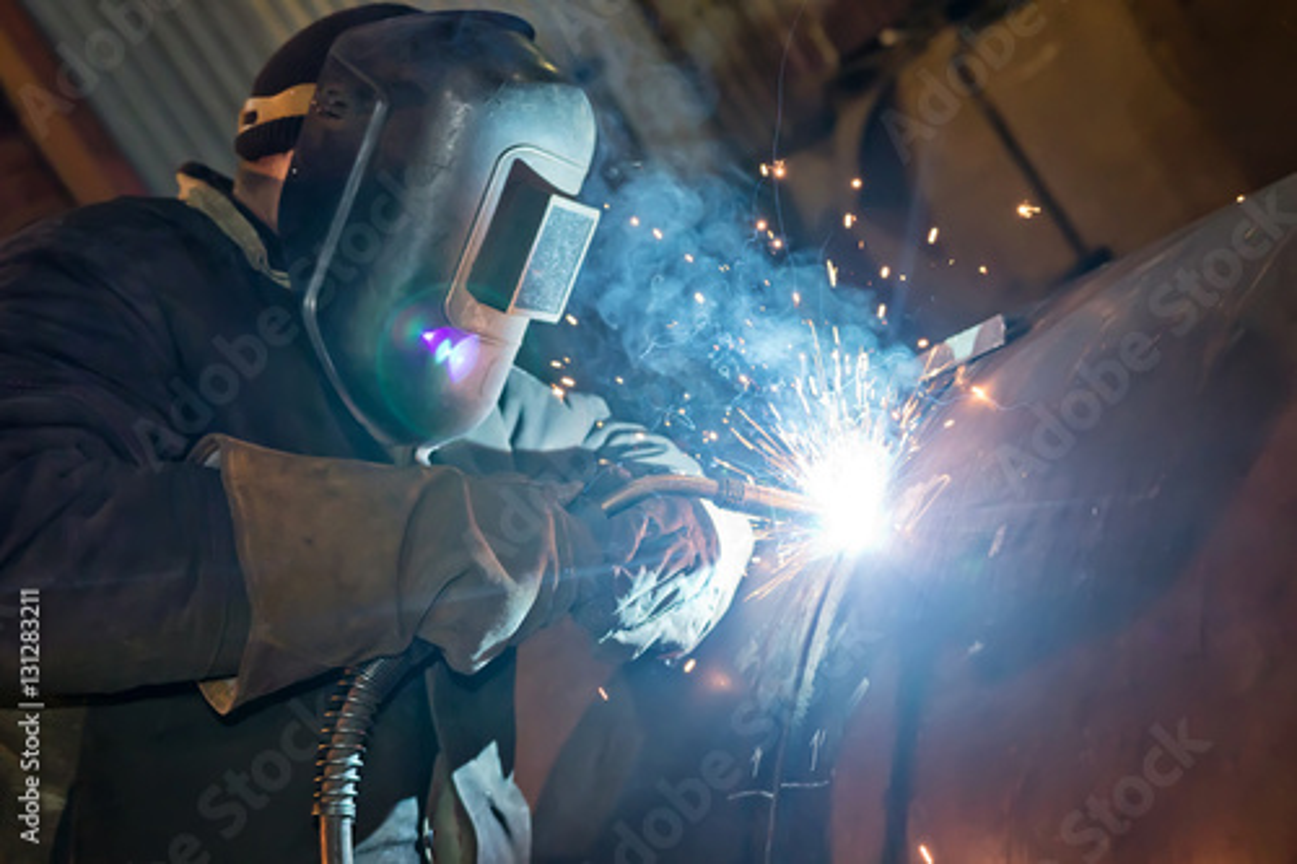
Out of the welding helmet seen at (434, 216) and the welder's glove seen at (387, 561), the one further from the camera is the welding helmet.
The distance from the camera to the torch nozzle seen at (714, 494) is 90.9 cm.
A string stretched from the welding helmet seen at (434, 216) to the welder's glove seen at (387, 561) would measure 29.8 cm.
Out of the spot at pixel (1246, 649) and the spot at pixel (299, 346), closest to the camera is the spot at pixel (1246, 649).
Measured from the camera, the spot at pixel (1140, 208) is 128.1 cm away.
